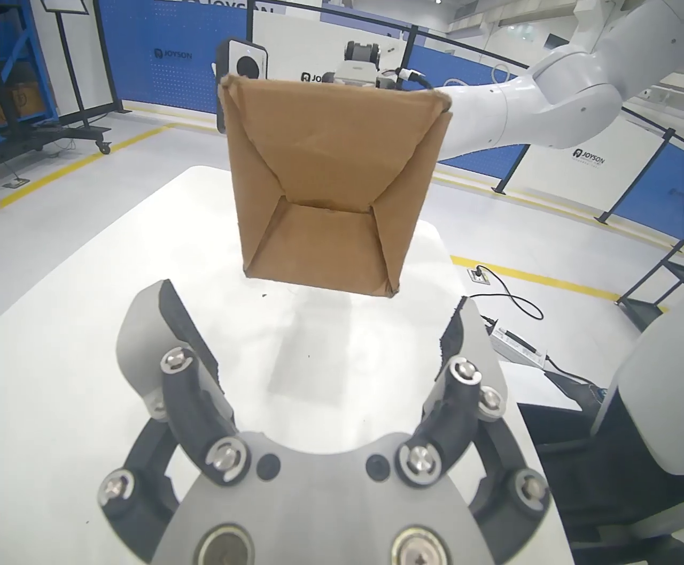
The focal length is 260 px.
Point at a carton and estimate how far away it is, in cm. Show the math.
Location: (331, 186)
Endpoints: (320, 287), (336, 84)
Size in the image = √((336 - 320)² + (287 - 84)²) = 204 px
True size ≈ 8.5 cm
Distance from the camera = focal length × true size / size in the image = 260 × 8.5 / 204 = 10.8 cm
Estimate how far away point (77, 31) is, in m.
1.928
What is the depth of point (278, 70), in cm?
237.5
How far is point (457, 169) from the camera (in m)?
2.862
